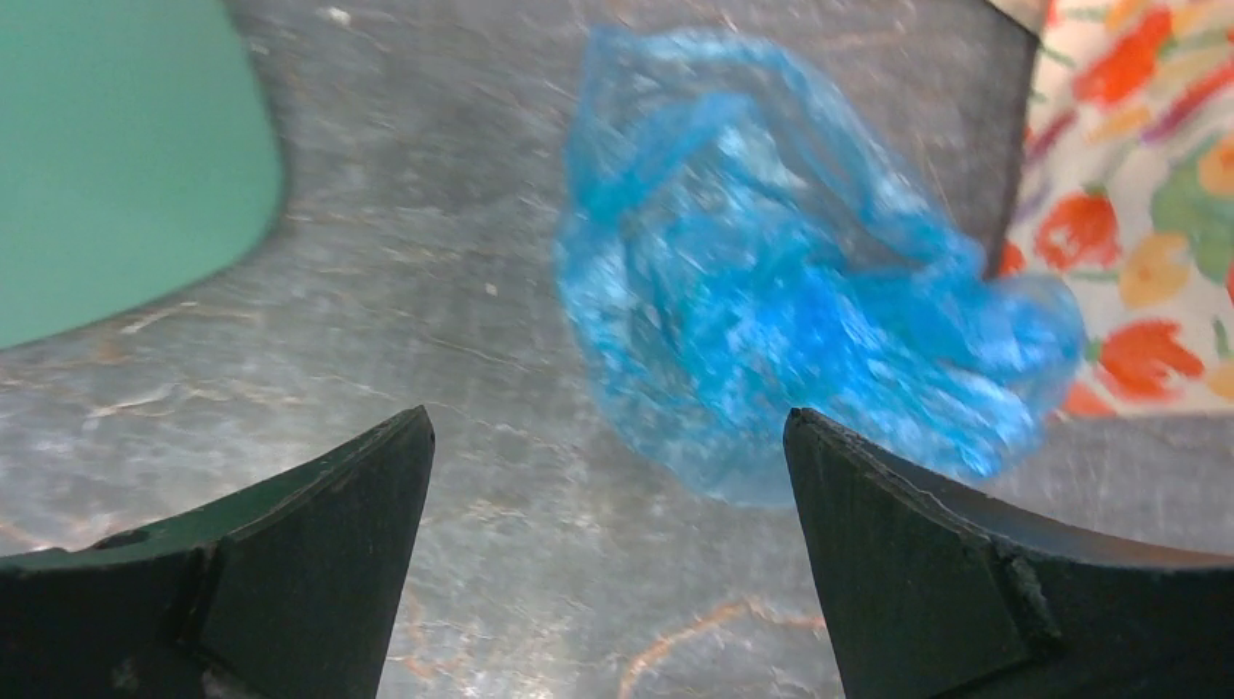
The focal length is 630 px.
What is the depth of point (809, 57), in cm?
34.4
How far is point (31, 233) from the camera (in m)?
0.29
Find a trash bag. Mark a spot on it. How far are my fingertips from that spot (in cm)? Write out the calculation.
Where the fingertips would meet: at (607, 422), depth ≈ 15.0 cm
Trash bag: at (773, 290), depth ≈ 27.7 cm
Ahead = object depth - fingertip depth = 27.7 - 15.0 = 12.7 cm
Right of the fingertips ≈ 7.2 cm
Down from the fingertips ≈ -4.4 cm
Distance = sqrt(ahead^2 + right^2 + down^2) = sqrt(12.7^2 + 7.2^2 + (-4.4)^2) = 15.2 cm
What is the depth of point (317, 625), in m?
0.09
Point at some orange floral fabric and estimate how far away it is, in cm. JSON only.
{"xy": [1124, 207], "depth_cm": 24.7}
